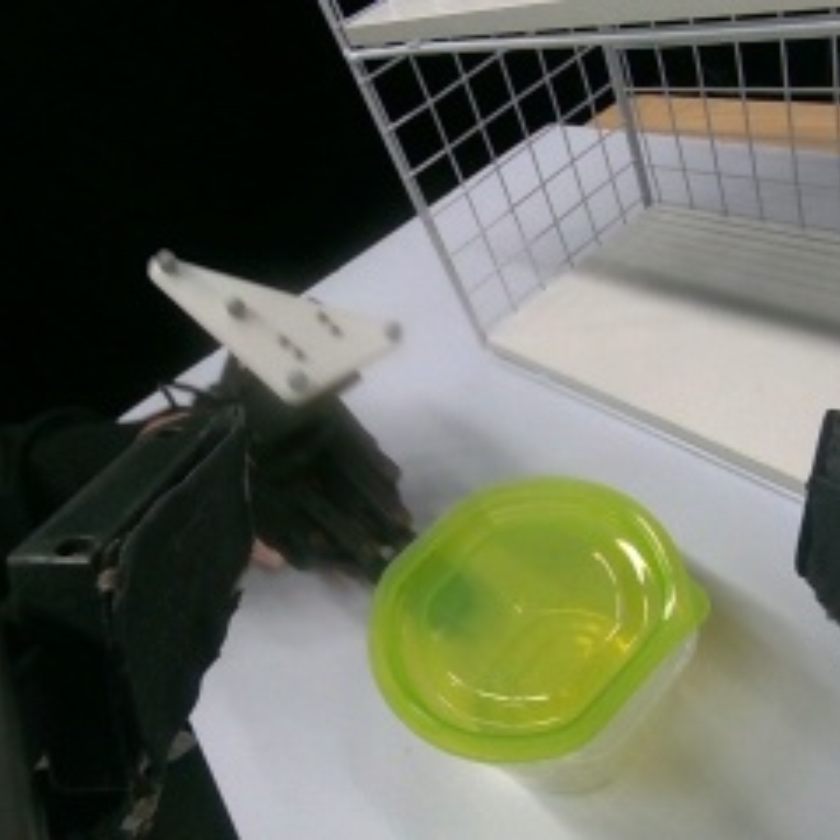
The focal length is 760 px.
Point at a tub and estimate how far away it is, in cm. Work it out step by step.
Location: (523, 614)
Edge pixels: (452, 753), (615, 492)
Size in pixels = sqrt((615 - 452)^2 + (753 - 492)^2) = 308 px
Real size: about 9.9 cm
Depth = focal length * real size / size in pixels = 760 * 9.9 / 308 = 24.4 cm
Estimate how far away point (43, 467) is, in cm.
34.8
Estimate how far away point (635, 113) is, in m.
0.474
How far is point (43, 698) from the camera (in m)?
0.063
